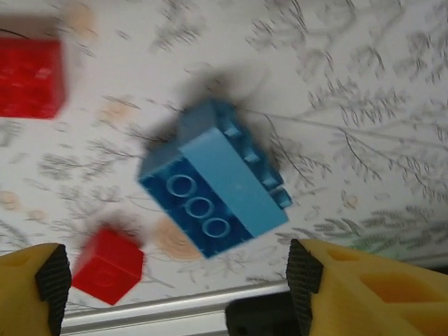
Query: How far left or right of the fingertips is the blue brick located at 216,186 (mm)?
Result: right by 18
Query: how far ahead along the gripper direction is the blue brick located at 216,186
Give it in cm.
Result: 6.1
